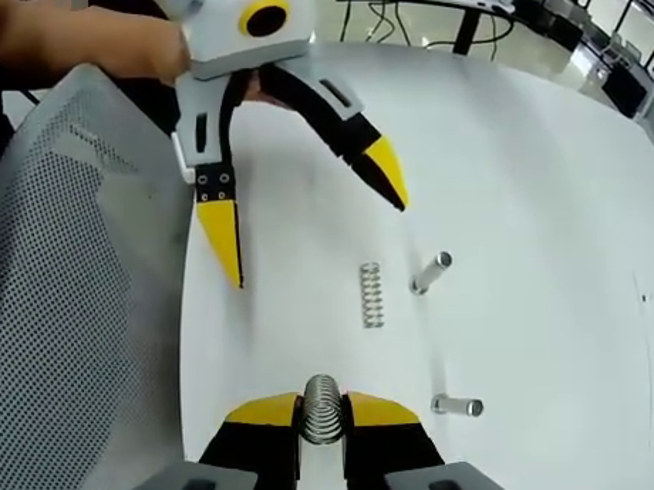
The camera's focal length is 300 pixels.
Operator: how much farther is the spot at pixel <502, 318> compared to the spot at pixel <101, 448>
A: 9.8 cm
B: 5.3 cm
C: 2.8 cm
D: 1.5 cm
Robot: A
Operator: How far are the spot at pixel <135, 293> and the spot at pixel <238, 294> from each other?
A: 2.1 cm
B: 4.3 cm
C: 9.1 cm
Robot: C
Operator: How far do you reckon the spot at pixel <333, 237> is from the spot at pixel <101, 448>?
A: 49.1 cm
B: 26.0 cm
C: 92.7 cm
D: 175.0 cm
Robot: B
